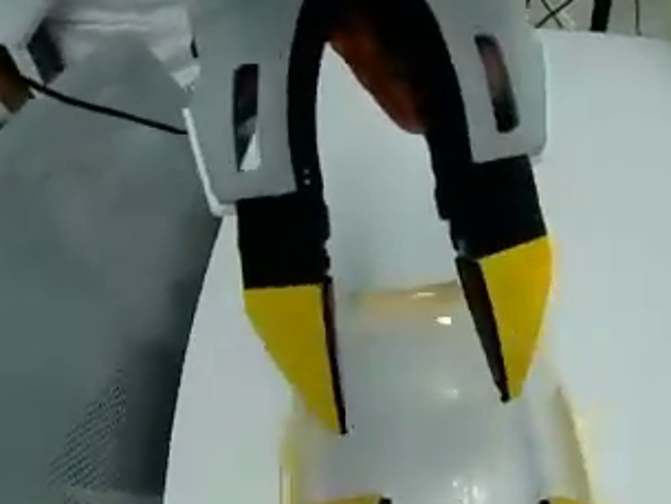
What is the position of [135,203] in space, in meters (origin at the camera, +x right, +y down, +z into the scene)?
(-0.159, -0.038, 0.340)

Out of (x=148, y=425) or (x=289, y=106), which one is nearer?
(x=289, y=106)

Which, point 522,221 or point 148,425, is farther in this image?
point 148,425

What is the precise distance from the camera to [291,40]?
107 millimetres

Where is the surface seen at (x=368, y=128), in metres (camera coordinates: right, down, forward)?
(0.028, -0.115, 0.425)

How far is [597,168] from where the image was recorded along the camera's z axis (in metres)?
0.341

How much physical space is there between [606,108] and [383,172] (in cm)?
24.5

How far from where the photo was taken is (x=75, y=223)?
28.7 cm

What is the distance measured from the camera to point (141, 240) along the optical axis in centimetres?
33.6

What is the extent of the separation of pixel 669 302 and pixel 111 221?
0.395m

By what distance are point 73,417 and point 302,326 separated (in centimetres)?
21.1

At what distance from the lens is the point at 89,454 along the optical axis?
23.6 centimetres

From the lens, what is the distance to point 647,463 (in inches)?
7.32

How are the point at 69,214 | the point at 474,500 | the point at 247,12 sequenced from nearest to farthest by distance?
the point at 247,12 → the point at 474,500 → the point at 69,214

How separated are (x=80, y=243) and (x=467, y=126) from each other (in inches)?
10.83

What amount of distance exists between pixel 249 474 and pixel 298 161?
0.192 m

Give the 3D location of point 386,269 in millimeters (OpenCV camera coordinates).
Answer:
(34, 12, 310)

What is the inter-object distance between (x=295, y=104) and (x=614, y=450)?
22.7 centimetres

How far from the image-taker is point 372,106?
453 mm

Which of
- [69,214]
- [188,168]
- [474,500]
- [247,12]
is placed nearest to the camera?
[247,12]

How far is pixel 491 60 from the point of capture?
4.28 inches

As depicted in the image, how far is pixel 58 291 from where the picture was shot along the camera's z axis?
26.0 centimetres

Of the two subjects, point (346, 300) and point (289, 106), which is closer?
point (289, 106)
